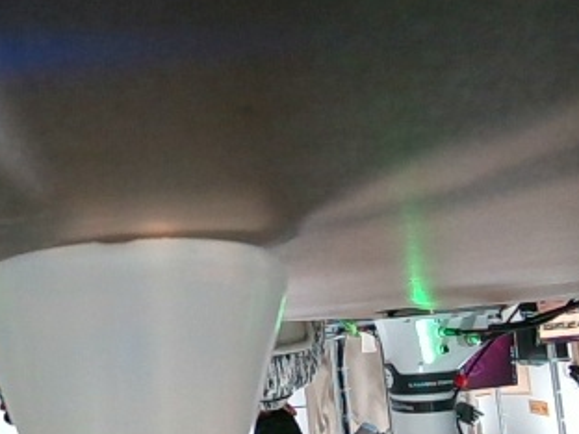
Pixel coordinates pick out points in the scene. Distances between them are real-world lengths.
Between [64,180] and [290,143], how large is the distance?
29mm

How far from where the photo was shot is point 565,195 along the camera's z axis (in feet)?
0.474

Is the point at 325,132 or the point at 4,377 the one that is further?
the point at 4,377

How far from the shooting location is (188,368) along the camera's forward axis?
12.5 centimetres

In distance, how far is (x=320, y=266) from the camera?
237 mm

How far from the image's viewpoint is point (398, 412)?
52.13 inches

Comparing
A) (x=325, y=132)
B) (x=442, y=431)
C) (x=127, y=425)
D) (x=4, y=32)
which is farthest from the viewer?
(x=442, y=431)

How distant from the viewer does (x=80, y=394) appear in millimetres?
121

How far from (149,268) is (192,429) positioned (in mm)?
30

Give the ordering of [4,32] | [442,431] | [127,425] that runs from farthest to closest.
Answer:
[442,431]
[127,425]
[4,32]

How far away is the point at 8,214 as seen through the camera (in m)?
0.102

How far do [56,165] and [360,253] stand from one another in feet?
0.457

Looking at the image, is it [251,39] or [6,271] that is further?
[6,271]

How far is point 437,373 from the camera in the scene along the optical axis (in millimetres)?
1306

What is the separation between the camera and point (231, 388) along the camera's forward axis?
5.16 inches

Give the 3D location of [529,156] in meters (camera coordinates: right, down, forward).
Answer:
(0.033, -0.008, 0.106)

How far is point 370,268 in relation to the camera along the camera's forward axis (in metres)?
0.262

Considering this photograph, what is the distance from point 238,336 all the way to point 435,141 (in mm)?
60

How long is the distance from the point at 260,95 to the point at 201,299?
70 millimetres

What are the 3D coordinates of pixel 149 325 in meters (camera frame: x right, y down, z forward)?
(-0.025, 0.019, 0.123)

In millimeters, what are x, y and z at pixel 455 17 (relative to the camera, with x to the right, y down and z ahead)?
(12, -14, 54)

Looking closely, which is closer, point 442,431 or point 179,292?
point 179,292

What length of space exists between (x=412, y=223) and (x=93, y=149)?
97 millimetres
